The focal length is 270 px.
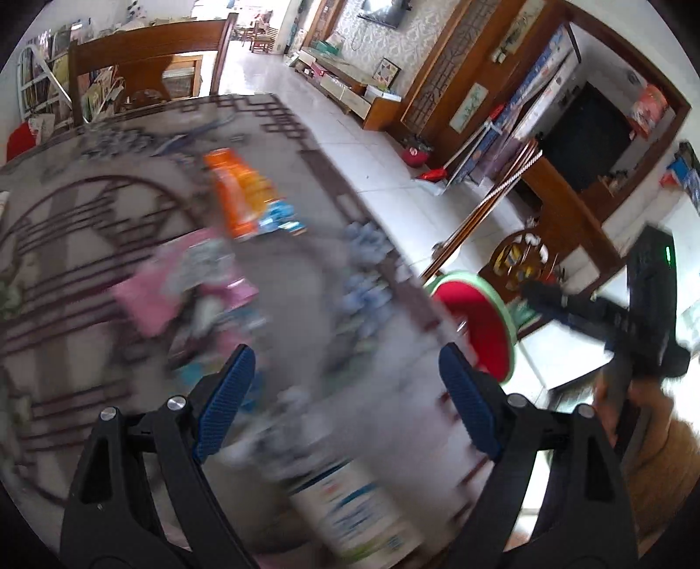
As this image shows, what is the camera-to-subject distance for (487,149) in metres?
2.11

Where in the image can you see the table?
(66,210)

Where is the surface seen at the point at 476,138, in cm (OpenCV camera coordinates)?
(99.0, -105.2, 171.5)

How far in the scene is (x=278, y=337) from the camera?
246mm

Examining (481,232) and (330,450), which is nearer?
(330,450)

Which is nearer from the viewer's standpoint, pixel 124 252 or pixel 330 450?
pixel 330 450

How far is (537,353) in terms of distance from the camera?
1.41 meters

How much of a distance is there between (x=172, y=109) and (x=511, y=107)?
2.43 meters

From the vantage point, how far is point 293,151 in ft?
1.39

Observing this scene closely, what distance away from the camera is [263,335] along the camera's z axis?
241 mm

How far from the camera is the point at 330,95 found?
251.9 cm

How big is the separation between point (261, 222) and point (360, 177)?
1681 millimetres

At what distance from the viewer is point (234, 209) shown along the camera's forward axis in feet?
0.84

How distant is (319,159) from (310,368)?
344 mm

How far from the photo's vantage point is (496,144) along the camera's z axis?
6.814 ft

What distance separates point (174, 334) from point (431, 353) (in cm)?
27.1

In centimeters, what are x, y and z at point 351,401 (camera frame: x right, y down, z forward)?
(0.4, 11.9, 23.4)

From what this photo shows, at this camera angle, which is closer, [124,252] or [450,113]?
[124,252]

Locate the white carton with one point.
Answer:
(350, 512)
